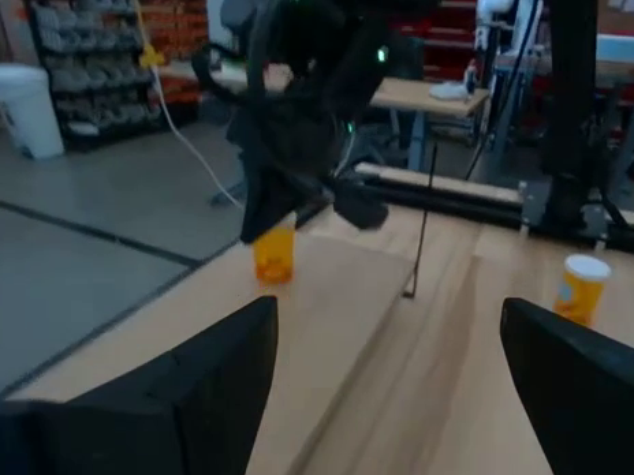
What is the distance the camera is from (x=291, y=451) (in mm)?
276

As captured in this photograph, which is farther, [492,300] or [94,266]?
[94,266]

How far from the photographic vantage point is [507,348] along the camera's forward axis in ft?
0.328

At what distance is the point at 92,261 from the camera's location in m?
2.213

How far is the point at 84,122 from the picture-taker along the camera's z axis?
153.42 inches

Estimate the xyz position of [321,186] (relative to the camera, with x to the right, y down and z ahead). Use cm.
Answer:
(0.5, -4.0, 35.0)

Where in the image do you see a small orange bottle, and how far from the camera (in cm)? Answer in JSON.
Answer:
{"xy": [275, 254], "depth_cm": 43.9}

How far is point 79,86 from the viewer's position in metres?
3.833

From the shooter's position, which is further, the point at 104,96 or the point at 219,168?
the point at 104,96

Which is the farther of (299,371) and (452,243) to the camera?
(452,243)

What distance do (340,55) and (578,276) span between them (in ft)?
1.078

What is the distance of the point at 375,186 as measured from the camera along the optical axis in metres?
0.785

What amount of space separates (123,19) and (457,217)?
13.497 feet

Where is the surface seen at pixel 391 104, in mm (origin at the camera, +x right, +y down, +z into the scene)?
(357, -631, 2085)

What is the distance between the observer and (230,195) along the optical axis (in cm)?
295.0

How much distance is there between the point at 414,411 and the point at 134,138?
14.112 ft

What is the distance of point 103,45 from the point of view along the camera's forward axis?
3.857m

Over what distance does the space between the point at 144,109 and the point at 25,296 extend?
8.864 ft
